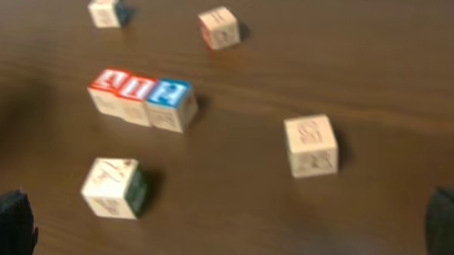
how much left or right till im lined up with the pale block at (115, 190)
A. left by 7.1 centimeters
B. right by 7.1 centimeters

A

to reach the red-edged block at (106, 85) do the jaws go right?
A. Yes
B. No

B

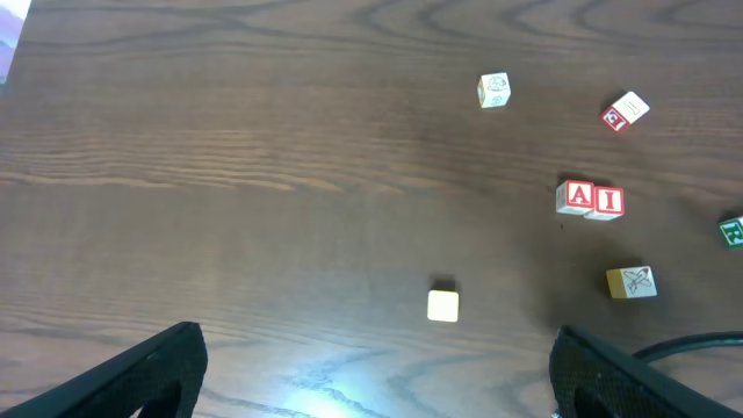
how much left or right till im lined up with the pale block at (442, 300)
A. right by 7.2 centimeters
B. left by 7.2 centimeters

A

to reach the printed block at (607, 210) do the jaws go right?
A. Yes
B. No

A

